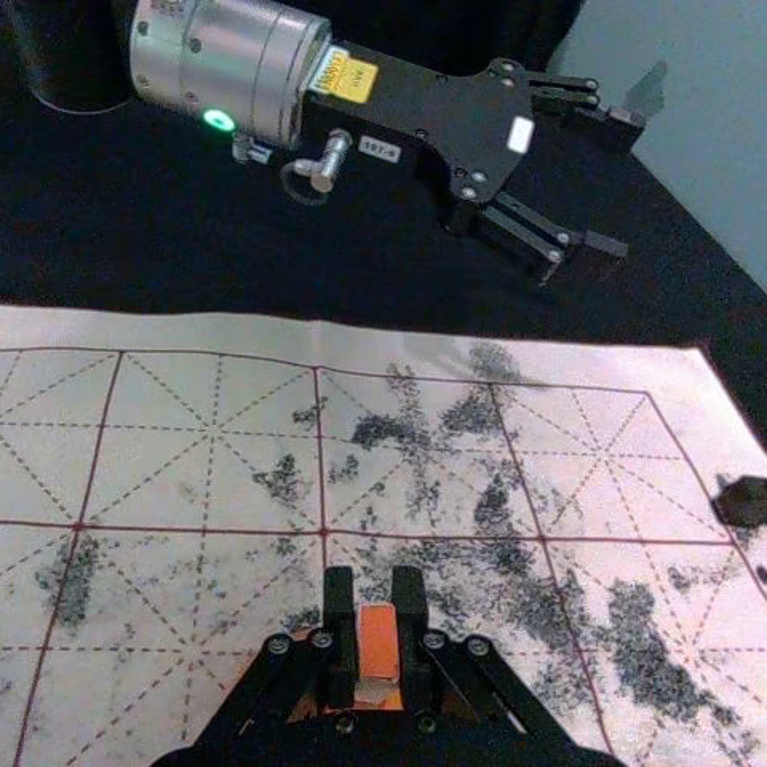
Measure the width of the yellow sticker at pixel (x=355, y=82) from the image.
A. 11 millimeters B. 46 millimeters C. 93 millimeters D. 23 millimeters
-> D. 23 millimeters
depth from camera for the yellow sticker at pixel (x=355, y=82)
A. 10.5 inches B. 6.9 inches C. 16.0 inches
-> A. 10.5 inches
